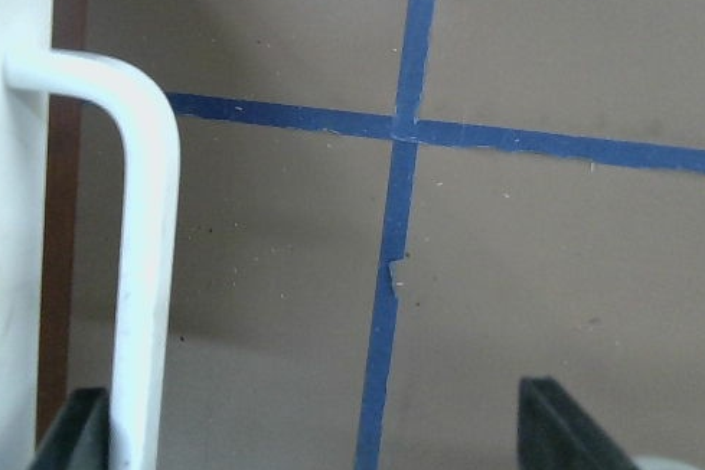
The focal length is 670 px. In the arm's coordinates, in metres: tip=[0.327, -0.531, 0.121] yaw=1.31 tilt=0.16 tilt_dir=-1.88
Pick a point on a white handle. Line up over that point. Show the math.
White handle: at (143, 267)
Going straight down, the gripper lands at: (338, 262)
Gap right in the picture ~ -0.029 m
Gap up in the picture ~ 0.040 m
Picture right, in the arm's axes = (cos(yaw), sin(yaw)) = (cos(1.31), sin(1.31)) = (0.258, 0.966)
Picture up, in the arm's axes = (-sin(yaw), cos(yaw)) = (-0.966, 0.258)
Move = gap right * picture right + gap up * picture up = -0.029 * (0.258, 0.966) + 0.040 * (-0.966, 0.258) = (-0.046, -0.018) m
Goal = tip + move = (0.327, -0.531) + (-0.046, -0.018) = (0.281, -0.549) m
Distance to move = sqrt((-0.046)**2 + (-0.018)**2) = 0.049 m
Lined up before moving (within 0.02 m)? 0.049 >= 0.02, so no
